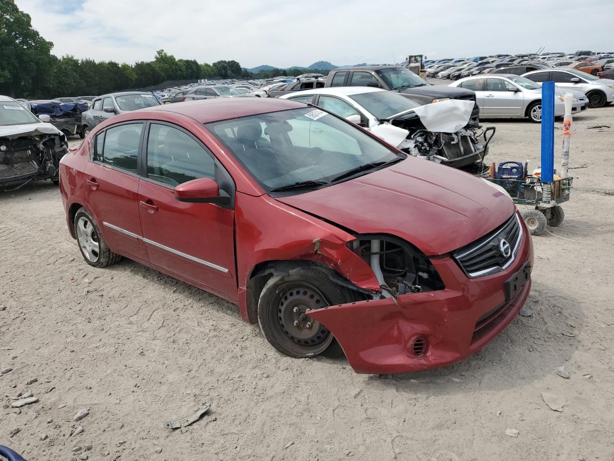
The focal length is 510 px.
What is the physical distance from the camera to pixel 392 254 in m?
3.18

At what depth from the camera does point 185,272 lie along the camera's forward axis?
407 centimetres

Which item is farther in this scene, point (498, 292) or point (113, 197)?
point (113, 197)

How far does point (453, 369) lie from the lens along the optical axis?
3.23 meters

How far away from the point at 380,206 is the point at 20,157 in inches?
323

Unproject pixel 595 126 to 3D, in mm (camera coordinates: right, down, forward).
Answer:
(7654, -2768, 13445)

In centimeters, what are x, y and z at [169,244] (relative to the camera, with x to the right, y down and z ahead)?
(-111, 11, 407)

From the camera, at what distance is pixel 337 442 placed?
2691 mm

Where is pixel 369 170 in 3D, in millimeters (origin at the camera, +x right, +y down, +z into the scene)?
(474, -459, 3865)

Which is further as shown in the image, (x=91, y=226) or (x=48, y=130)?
(x=48, y=130)

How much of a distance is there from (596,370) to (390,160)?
82.3 inches

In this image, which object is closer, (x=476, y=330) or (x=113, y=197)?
(x=476, y=330)

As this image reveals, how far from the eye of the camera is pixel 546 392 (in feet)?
9.59

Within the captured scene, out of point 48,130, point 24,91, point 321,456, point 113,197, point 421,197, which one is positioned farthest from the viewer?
point 24,91

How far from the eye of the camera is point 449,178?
3.75 meters

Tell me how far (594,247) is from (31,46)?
68615 mm

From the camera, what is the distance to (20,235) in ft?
22.4

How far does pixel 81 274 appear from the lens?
207 inches

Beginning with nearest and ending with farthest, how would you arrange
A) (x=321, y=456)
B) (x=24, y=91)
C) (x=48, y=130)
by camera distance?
1. (x=321, y=456)
2. (x=48, y=130)
3. (x=24, y=91)

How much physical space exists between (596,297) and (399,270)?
191 centimetres

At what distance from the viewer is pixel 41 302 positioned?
468 centimetres

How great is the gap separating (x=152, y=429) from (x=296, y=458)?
0.88m

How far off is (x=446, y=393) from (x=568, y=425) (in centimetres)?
65
